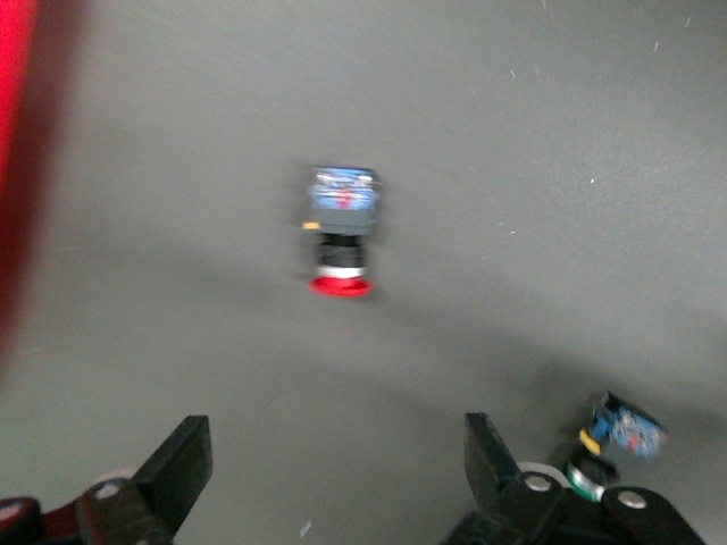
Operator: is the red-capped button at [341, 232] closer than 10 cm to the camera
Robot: no
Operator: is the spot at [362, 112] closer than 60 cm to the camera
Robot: yes
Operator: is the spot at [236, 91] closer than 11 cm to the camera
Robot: no
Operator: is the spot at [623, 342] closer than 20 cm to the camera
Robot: no
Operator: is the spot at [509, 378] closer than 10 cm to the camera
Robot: no
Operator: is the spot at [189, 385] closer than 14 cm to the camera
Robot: no
